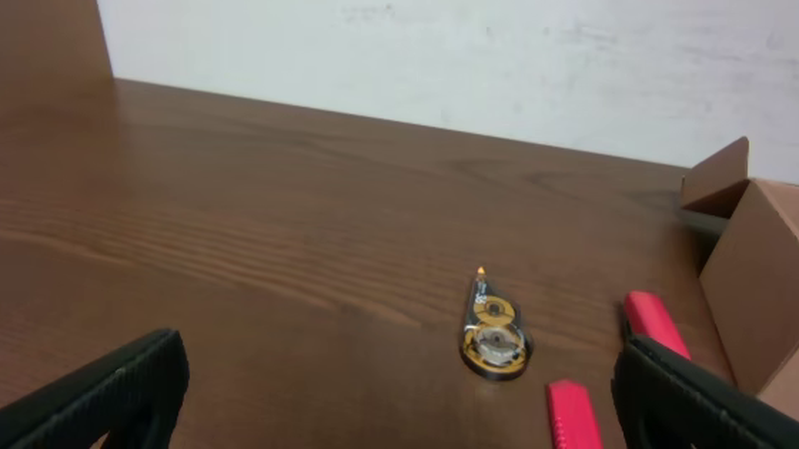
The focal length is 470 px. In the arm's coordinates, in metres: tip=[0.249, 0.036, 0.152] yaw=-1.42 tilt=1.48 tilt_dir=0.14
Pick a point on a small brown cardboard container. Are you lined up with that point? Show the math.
Small brown cardboard container: pixel (776, 271)
Going straight down, the gripper lands: below the image
Offset right in the image ≈ 0.247 m
Offset up in the image ≈ 0.158 m
Image right, in the arm's axes = (cos(yaw), sin(yaw)) = (cos(-1.42), sin(-1.42)) = (0.150, -0.989)
Image up, in the arm's axes = (-sin(yaw), cos(yaw)) = (0.989, 0.150)
Move = offset right × image right + offset up × image up = 0.247 × (0.150, -0.989) + 0.158 × (0.989, 0.150) = (0.193, -0.221) m
New position = tip + move = (0.249, 0.036) + (0.193, -0.221) = (0.442, -0.185) m
Distance to move = √(0.193² + (-0.221)²) = 0.293 m
Lined up (within 0.02 m)? 0.293 ≥ 0.02, so no
